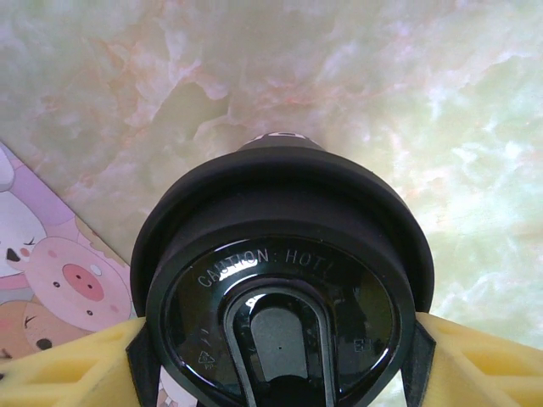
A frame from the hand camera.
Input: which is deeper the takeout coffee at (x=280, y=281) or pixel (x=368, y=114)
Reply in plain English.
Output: Of the takeout coffee at (x=280, y=281) and pixel (x=368, y=114), the camera is farther from pixel (x=368, y=114).
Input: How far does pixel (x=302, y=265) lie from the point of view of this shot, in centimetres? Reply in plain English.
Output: The estimated depth of pixel (x=302, y=265) from the camera is 7.7 centimetres.
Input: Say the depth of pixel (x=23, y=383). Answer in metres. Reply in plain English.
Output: Along the camera's viewing axis, pixel (x=23, y=383) is 0.061 metres out.
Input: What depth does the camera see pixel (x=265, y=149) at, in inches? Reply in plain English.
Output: The estimated depth of pixel (x=265, y=149) from the camera is 3.4 inches.
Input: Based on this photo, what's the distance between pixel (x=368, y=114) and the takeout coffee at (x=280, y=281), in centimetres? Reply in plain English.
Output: The segment joining pixel (x=368, y=114) and the takeout coffee at (x=280, y=281) has a length of 14.5 centimetres.
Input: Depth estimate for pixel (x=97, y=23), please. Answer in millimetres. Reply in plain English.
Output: From the lens, pixel (x=97, y=23) is about 178 millimetres away.
